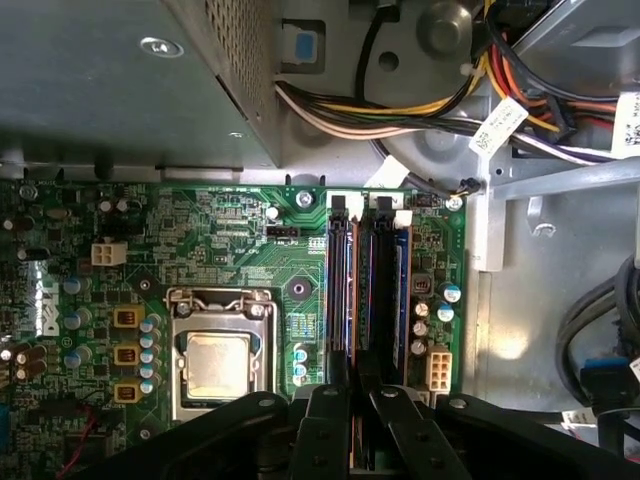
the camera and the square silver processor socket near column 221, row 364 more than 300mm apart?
No

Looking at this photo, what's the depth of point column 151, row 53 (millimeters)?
64

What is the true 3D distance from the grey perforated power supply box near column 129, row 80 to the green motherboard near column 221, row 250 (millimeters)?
121

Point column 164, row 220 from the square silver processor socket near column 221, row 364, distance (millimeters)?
75

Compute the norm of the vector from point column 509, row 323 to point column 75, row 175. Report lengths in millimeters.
237

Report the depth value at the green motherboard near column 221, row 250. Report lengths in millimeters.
191

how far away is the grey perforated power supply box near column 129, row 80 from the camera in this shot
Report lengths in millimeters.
76

